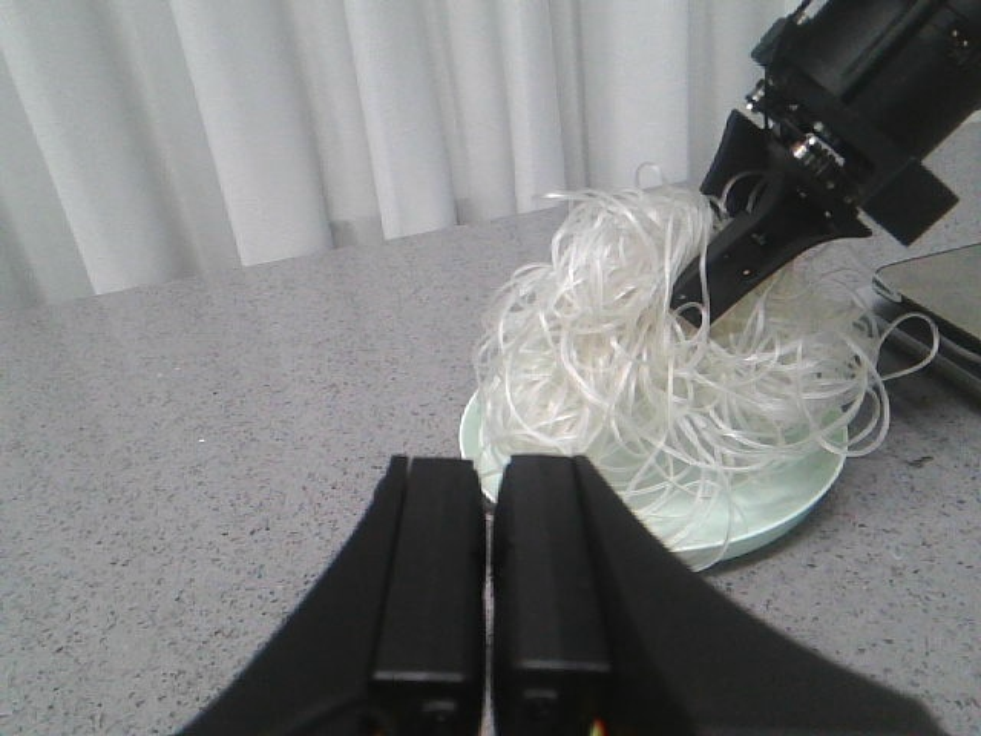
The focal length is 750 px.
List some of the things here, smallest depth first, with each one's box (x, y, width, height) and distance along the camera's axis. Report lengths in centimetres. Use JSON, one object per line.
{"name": "light green plate", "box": [458, 396, 387, 167], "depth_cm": 32.1}
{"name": "silver laptop", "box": [874, 244, 107, 153], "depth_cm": 41.1}
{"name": "white curtain", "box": [0, 0, 796, 308], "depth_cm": 66.0}

